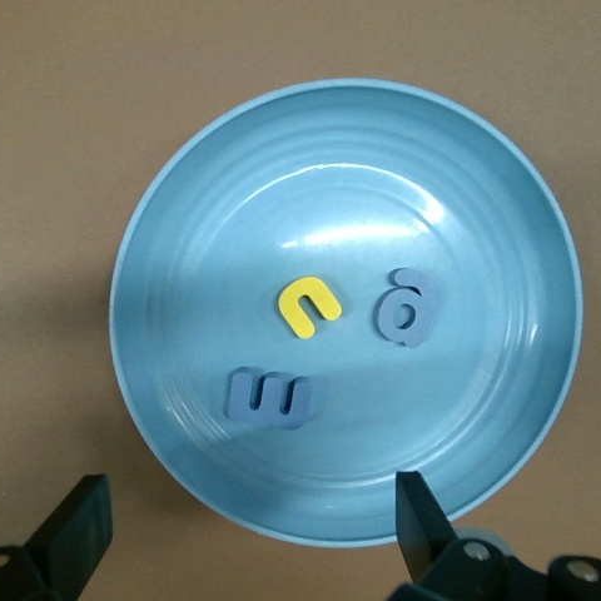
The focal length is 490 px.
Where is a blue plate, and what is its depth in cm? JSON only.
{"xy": [371, 188], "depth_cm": 21.4}
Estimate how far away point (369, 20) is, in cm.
21.1
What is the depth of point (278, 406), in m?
0.220
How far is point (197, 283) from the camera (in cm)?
21.5
